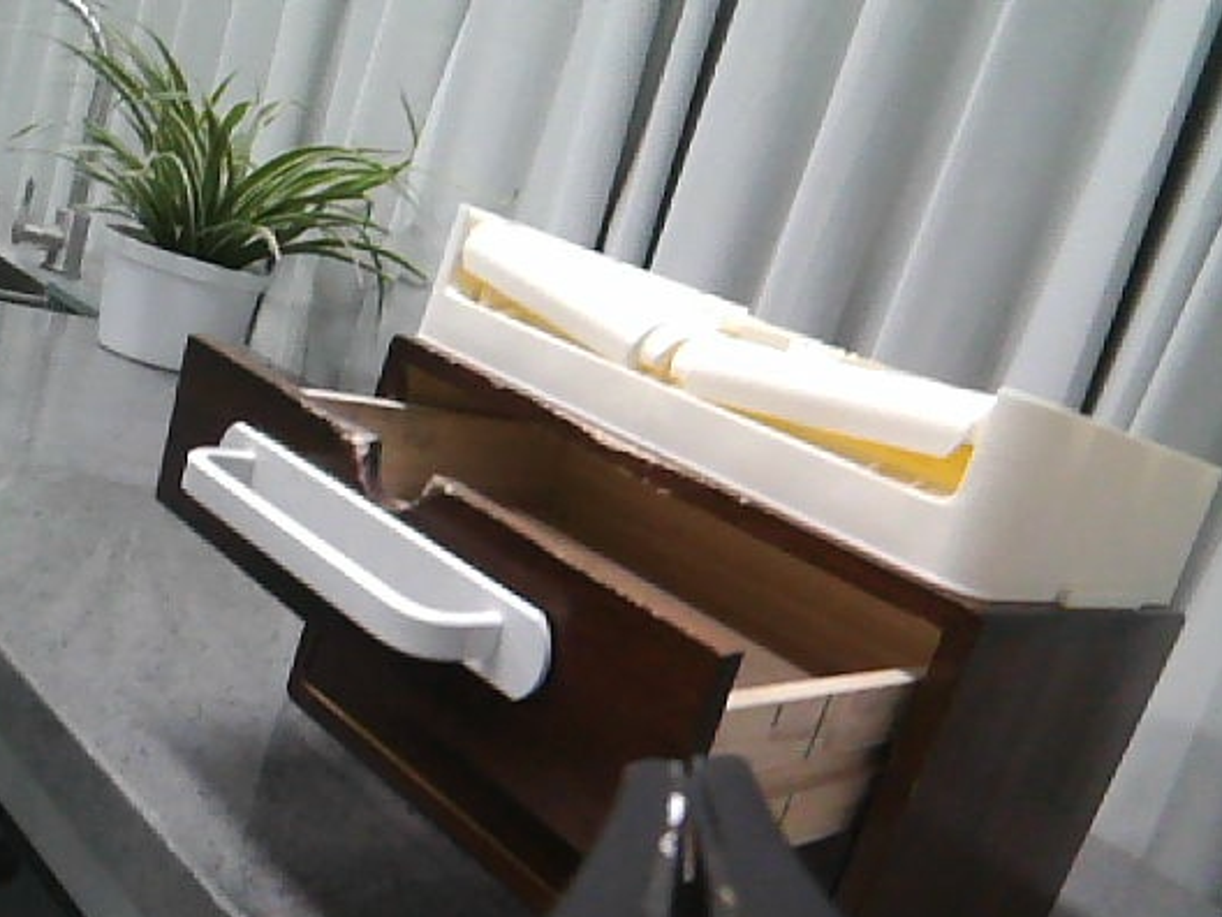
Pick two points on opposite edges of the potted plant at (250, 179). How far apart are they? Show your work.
True span ≈ 35.0 cm
Edges: (95, 207), (392, 155)
Apparent span = √((392 − 95)² + (207 − 155)²) = 302 px
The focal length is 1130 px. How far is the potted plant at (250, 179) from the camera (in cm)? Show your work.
Distance = focal length × true span / apparent span = 1130 × 35.0 / 302 = 131.0 cm
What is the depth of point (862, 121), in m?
1.019
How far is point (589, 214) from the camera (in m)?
1.224
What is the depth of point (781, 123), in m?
1.105
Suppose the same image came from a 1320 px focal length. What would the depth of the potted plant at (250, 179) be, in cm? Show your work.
Distance = focal length × true span / apparent span = 1320 × 35.0 / 302 = 153.0 cm
